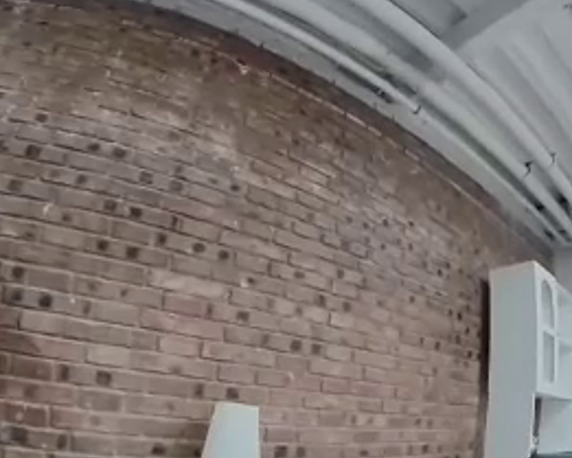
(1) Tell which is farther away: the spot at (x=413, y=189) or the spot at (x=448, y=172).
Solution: The spot at (x=448, y=172)
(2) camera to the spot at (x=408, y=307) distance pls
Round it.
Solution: ~1.4 m
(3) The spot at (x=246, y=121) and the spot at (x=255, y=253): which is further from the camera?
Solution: The spot at (x=246, y=121)
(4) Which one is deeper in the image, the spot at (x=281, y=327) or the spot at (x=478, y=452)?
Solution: The spot at (x=478, y=452)
